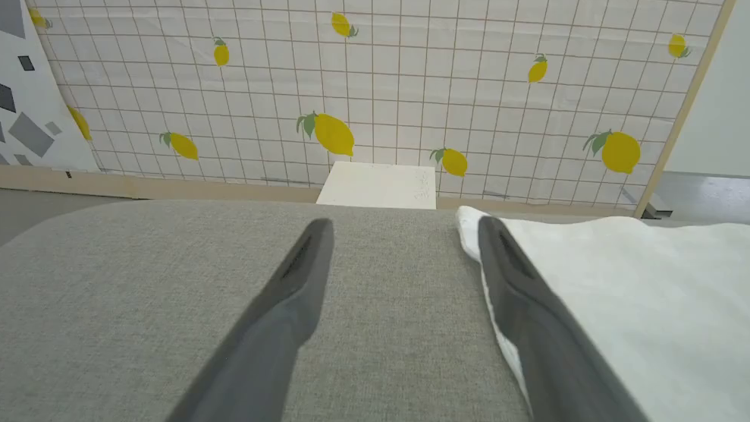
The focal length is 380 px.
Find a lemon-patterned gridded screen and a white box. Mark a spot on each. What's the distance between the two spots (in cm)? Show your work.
Lemon-patterned gridded screen: pixel (362, 58), depth: about 70.1 cm
White box: pixel (377, 185), depth: about 74.8 cm
Offset across the image: about 23.7 cm
Depth offset = 74.8 - 70.1 = 4.7 cm
Distance = sqrt(offset across the image^2 + depth offset^2) = sqrt(23.7^2 + 4.7^2) = 24.2 cm
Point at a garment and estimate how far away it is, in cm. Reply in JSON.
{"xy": [703, 323], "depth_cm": 19.6}
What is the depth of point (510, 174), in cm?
81.0
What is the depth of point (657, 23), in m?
0.626
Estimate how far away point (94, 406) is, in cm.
15.8
